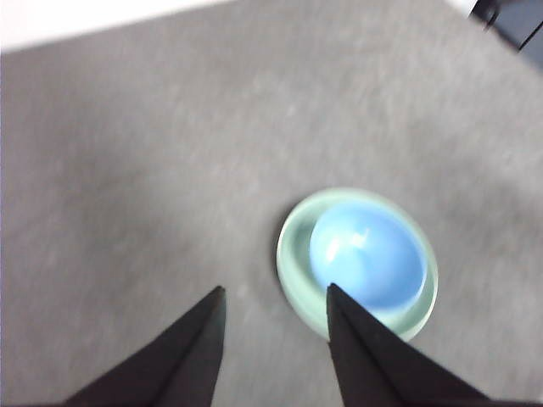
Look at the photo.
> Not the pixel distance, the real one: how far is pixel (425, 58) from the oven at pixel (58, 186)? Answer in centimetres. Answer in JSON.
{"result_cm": null}
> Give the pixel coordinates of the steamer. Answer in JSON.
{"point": null}
